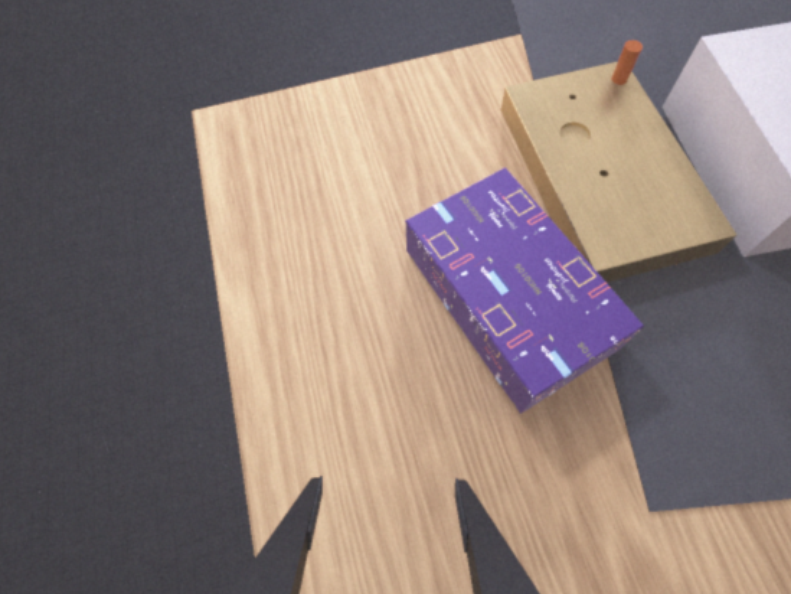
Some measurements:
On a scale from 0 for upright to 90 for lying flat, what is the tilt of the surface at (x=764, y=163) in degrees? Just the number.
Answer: 0
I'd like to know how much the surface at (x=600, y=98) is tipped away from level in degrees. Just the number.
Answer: 0
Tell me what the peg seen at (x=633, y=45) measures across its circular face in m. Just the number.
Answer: 0.011
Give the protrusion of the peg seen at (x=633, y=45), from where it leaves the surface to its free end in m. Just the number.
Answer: 0.027
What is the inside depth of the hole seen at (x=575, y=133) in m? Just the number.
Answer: 0.003
